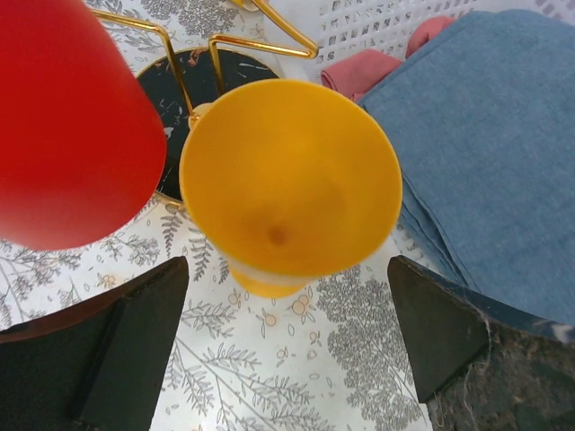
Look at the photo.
The white basket at [346, 27] within 50 centimeters of the fingers' ends?
a. Yes
b. No
a. Yes
